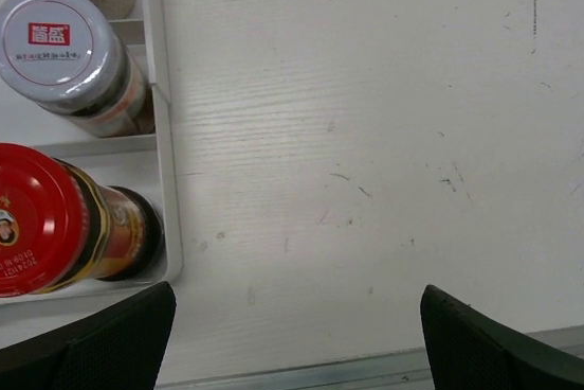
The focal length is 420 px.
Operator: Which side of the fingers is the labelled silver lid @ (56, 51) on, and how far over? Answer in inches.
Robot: Left by 5.0 inches.
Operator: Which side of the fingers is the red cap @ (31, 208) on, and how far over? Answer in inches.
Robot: Left by 4.3 inches.
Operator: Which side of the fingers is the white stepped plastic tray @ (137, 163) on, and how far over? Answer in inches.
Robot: Left by 5.0 inches.
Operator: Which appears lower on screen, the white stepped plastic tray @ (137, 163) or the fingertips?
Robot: The fingertips.
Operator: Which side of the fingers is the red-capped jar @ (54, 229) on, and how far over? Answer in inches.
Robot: Left by 4.0 inches.
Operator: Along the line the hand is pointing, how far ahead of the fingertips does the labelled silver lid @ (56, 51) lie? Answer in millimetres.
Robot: About 129 millimetres.
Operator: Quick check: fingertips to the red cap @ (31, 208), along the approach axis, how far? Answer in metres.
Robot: About 0.036 metres.
